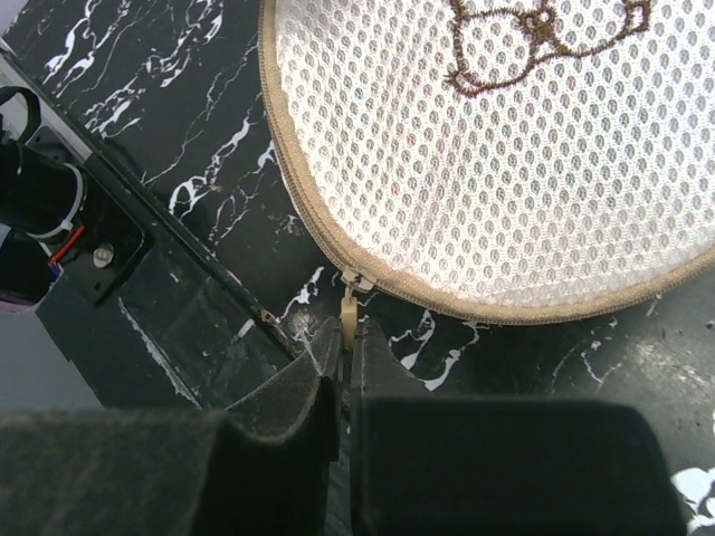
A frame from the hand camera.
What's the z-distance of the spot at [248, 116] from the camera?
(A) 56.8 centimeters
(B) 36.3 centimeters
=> B
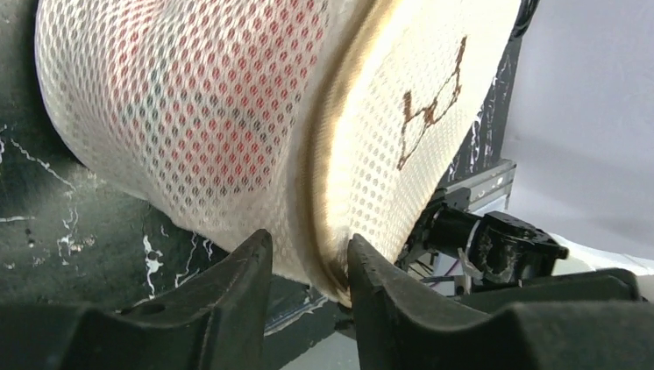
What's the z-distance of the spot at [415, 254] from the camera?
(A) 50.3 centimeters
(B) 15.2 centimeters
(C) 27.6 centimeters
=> A
